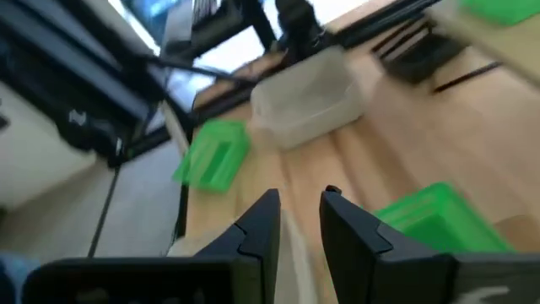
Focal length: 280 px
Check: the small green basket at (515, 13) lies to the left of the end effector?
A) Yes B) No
B
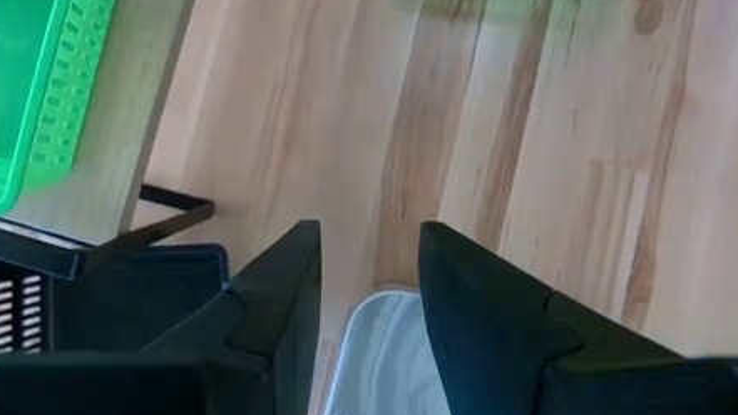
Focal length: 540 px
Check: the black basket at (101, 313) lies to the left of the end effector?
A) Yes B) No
A
